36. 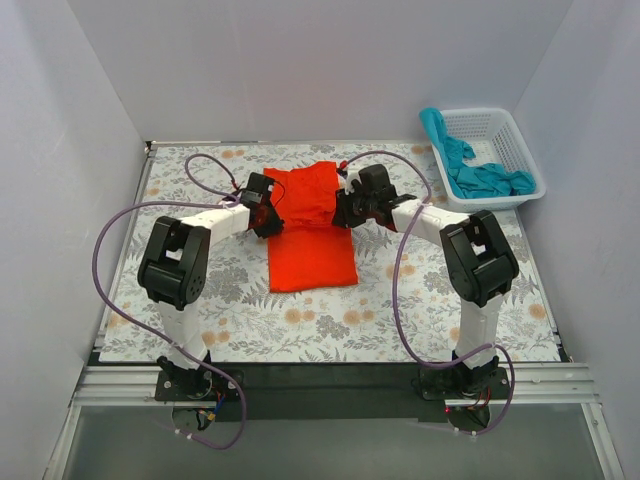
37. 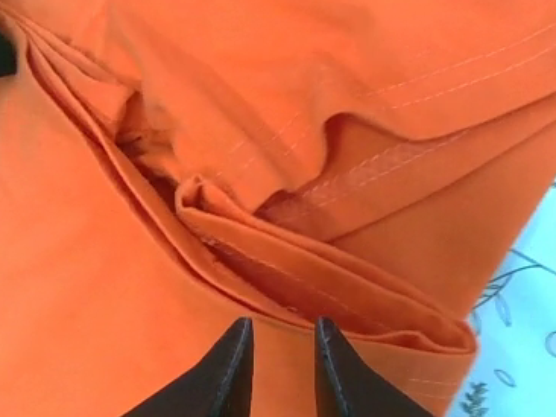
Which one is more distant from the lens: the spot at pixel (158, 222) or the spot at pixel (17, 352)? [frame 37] spot at pixel (17, 352)
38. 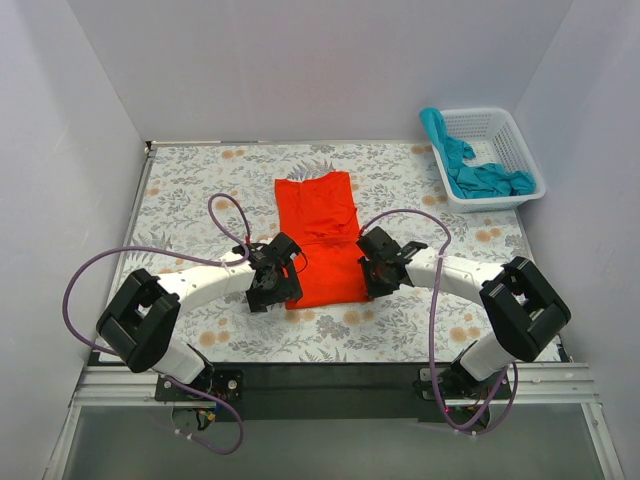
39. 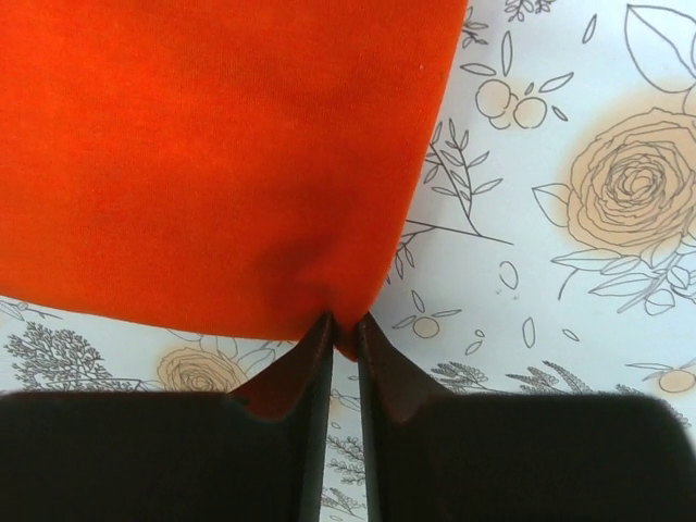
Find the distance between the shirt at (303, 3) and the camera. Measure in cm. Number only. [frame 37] 19.0
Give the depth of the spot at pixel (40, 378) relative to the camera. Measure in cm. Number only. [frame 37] 22.0
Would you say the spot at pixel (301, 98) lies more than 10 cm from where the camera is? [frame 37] Yes
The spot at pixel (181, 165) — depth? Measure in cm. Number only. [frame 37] 18.7
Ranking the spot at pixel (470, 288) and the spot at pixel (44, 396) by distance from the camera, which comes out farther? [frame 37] spot at pixel (44, 396)
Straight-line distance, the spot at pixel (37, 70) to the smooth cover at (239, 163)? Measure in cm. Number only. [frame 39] 5.9
